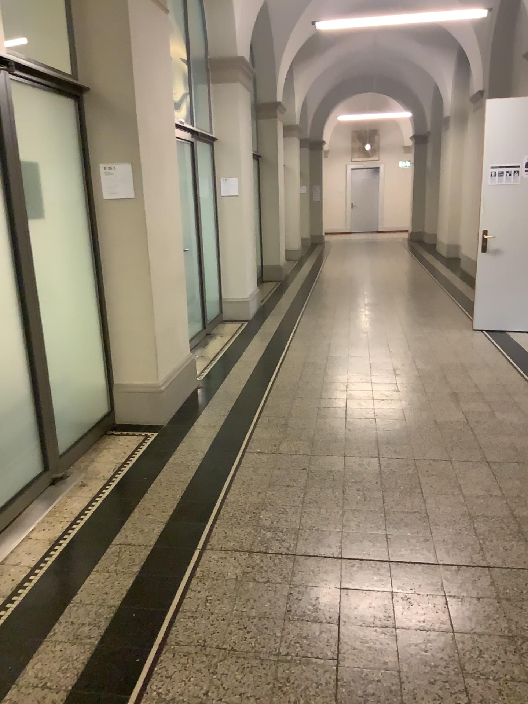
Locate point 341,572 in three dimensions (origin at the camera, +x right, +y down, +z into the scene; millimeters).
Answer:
(321, 935, 2398)

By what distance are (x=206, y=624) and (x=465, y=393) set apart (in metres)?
2.95

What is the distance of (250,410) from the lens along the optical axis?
4.25m

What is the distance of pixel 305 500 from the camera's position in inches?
117

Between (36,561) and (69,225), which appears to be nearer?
(36,561)

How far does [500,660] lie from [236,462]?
1.80 meters

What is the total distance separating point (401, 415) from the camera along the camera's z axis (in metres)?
4.04

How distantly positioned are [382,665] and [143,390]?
8.32 feet

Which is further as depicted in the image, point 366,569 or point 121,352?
point 121,352

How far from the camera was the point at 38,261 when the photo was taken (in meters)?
3.09

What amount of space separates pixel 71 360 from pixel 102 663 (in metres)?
1.96

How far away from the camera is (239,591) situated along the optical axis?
2.31 m

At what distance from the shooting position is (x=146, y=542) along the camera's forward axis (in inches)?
105

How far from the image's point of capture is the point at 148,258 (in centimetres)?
384

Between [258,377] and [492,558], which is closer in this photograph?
[492,558]

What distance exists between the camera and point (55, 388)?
3289mm

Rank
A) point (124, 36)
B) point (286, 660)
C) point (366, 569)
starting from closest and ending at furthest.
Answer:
point (286, 660) → point (366, 569) → point (124, 36)

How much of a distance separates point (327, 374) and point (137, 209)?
83.2 inches

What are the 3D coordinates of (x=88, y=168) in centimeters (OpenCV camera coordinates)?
(-110, -111, 368)

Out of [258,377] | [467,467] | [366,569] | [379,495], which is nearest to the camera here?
[366,569]

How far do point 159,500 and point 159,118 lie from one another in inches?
93.5

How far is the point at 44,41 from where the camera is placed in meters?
3.61

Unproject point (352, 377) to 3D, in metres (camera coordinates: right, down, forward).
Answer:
(0.74, 0.27, 4.86)
